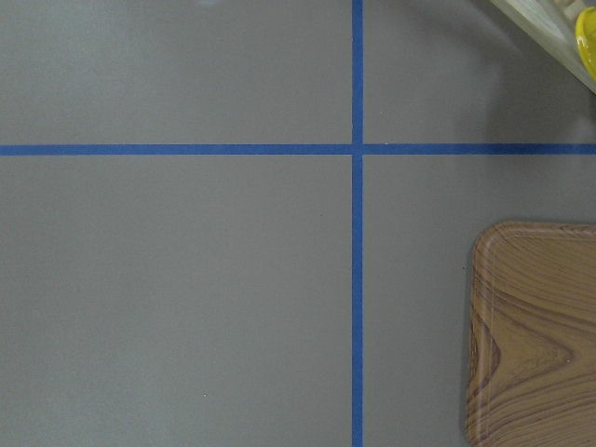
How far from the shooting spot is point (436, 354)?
0.398 metres

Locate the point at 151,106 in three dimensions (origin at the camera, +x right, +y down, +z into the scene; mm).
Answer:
(-140, -114, 413)

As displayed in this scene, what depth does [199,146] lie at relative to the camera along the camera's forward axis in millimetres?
410

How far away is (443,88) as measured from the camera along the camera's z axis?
1.321 ft

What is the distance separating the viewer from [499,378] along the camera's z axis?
37.9cm

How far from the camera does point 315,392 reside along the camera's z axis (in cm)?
40.2

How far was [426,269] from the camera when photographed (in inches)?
15.73

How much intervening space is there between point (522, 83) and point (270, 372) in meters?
0.357

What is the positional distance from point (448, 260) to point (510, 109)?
5.96 inches

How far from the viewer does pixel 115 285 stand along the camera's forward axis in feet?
1.350

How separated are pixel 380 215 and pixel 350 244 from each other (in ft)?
0.127

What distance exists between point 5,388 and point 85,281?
131mm

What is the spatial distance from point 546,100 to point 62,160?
0.460 m

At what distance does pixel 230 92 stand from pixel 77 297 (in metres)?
0.244

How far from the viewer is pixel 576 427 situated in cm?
37.5

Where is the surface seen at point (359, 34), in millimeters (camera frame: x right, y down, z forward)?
(58, -179, 406)

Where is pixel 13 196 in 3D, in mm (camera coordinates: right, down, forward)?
(-276, -28, 417)

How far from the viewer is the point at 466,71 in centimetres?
40.2
